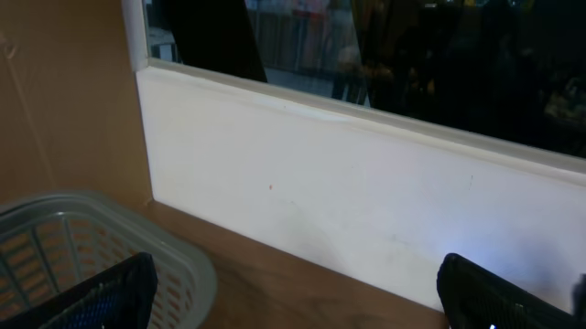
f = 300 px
**What's the distance from the claw tips to the grey plastic basket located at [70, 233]? Roughly is fine.**
About 45 centimetres.

